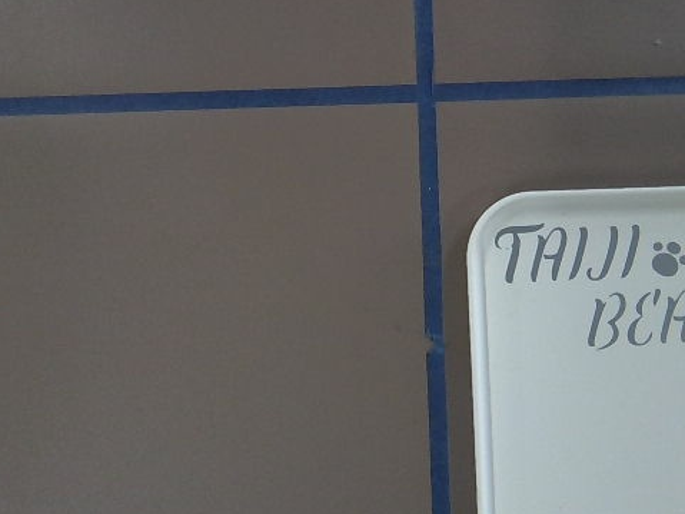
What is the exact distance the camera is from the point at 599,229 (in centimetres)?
35.7

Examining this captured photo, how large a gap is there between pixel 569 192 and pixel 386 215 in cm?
9.8

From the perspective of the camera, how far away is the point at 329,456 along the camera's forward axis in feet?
1.193

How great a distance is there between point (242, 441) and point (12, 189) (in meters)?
0.186

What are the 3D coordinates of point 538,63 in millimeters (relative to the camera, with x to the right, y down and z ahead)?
(107, -106, 359)

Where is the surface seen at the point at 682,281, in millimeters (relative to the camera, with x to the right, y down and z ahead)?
(184, 13, 358)

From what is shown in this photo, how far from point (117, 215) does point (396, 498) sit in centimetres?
21.6

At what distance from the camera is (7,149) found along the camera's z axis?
1.194 feet

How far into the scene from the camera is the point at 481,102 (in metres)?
0.360

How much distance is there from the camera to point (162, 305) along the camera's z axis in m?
0.364

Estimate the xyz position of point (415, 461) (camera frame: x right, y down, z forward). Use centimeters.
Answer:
(4.0, 11.1, 36.3)

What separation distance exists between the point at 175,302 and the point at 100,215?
0.062 meters

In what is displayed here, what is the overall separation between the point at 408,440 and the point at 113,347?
16.7cm

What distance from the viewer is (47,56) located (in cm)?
36.3

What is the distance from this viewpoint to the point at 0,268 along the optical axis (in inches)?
14.37

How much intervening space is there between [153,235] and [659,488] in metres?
0.306

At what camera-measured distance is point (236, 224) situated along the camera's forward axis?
14.28 inches

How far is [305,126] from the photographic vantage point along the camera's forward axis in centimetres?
36.1
